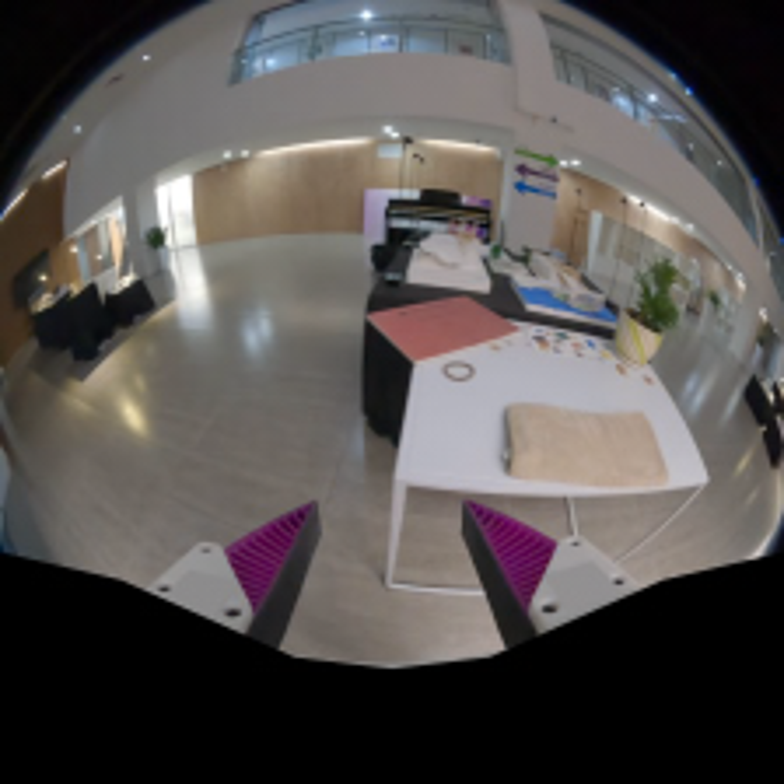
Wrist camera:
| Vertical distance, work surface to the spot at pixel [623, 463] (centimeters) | 2 |
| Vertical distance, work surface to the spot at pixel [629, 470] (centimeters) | 2 |
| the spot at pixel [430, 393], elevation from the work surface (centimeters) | 0 |
